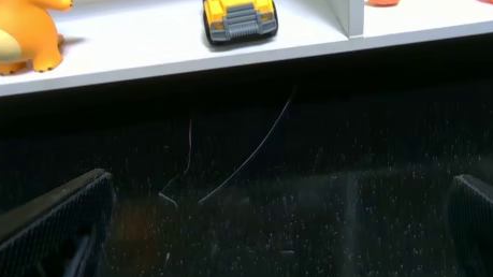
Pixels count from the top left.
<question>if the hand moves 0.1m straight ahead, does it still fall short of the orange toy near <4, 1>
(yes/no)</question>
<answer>yes</answer>
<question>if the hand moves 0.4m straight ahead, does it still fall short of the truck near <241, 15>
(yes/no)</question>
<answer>no</answer>
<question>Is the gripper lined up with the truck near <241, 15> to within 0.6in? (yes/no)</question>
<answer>no</answer>
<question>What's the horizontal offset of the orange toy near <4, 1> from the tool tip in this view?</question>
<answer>22.2cm left, approximately.</answer>
